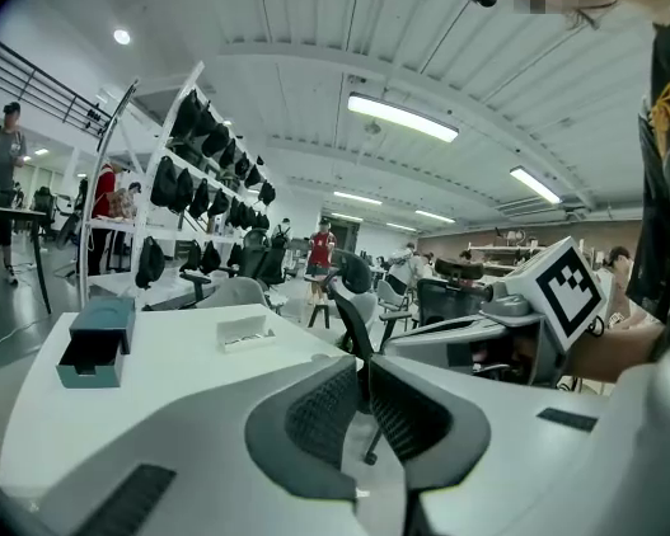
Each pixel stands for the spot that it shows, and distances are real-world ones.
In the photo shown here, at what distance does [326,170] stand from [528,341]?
15.216 feet

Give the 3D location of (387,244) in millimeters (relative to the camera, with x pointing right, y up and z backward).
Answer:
(1304, 592, -4673)

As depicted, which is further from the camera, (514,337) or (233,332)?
(233,332)

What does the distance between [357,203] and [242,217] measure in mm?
3155

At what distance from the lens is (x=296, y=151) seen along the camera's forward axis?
320.2cm

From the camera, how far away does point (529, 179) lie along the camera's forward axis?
166.9cm

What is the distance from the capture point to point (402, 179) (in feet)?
11.84

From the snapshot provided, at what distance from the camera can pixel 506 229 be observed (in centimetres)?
350.3

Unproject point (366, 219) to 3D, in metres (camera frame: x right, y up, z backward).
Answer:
(0.767, 1.205, -4.563)

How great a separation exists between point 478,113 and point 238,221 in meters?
2.73

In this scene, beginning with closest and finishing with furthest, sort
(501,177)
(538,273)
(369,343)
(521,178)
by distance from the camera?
1. (538,273)
2. (369,343)
3. (521,178)
4. (501,177)

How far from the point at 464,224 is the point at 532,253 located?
1804 millimetres

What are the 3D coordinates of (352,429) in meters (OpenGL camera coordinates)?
(0.089, -1.091, -1.078)

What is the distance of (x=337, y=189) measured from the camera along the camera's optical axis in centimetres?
452.2

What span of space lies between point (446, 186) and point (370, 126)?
2425 mm

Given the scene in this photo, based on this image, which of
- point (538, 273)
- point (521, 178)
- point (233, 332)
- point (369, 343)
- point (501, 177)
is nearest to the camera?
point (538, 273)

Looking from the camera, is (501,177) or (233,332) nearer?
(233,332)

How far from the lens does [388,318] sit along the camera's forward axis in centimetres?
126.9

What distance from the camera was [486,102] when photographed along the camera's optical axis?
1.24 meters

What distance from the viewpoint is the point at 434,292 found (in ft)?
4.16

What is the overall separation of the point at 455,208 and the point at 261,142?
4595 millimetres

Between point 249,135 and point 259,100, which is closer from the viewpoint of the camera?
point 259,100

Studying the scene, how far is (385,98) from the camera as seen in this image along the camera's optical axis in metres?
1.73
